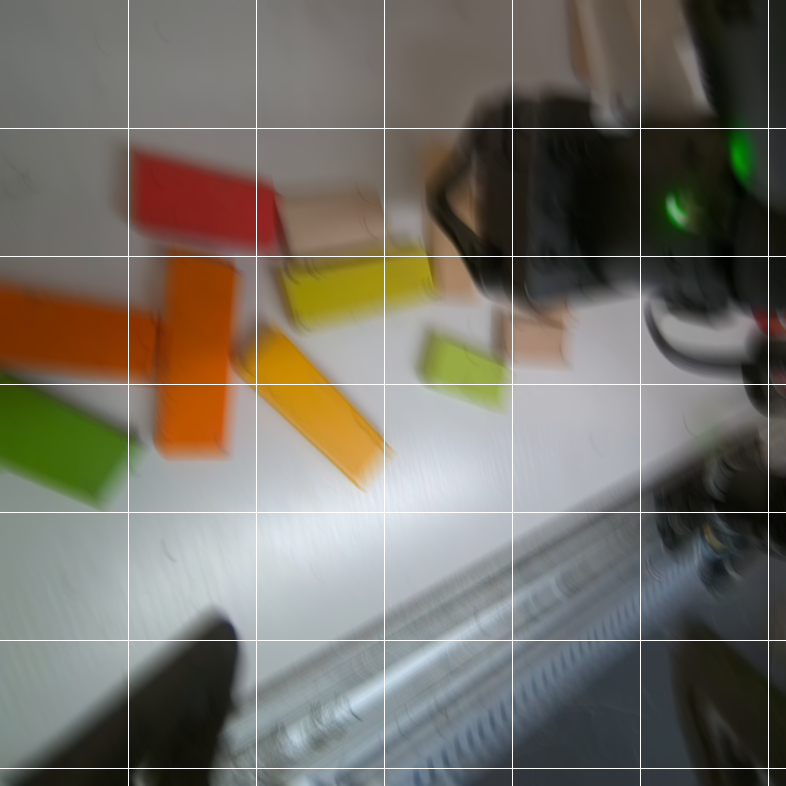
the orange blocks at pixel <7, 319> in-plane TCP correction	Left by 17.8 cm / up by 3.4 cm.
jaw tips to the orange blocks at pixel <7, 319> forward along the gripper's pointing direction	10.5 cm.
